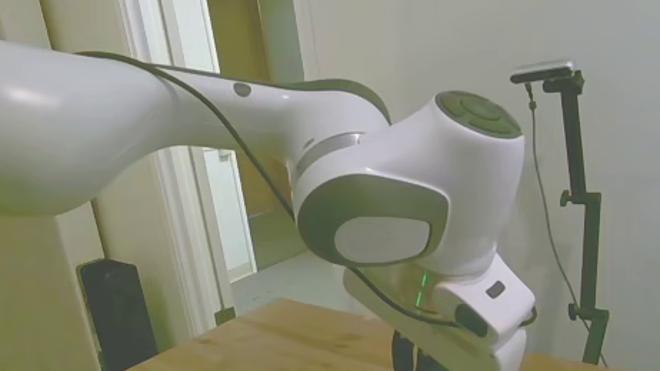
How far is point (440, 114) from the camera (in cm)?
39.9
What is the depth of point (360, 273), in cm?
57.4
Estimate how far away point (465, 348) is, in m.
0.512
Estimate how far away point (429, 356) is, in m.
0.564
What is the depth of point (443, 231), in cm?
42.3
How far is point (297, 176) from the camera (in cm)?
42.9
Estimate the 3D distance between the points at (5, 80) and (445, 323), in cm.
38.4
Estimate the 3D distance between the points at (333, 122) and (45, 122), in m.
0.200
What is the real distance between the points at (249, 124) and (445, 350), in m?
0.273
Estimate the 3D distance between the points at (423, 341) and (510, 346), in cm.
9.6
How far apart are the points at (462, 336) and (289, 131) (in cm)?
23.8
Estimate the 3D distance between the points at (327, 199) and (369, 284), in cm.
19.8
